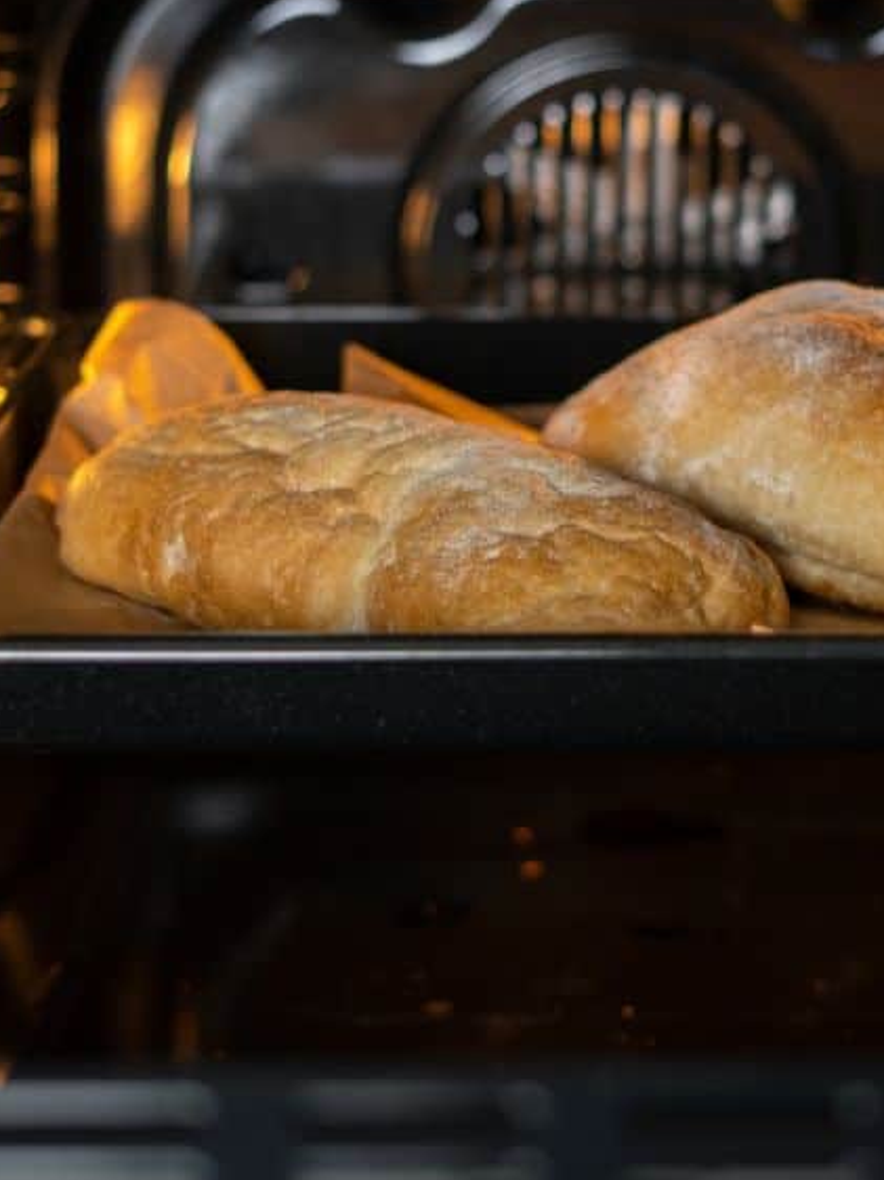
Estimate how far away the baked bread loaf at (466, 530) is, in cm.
118.5
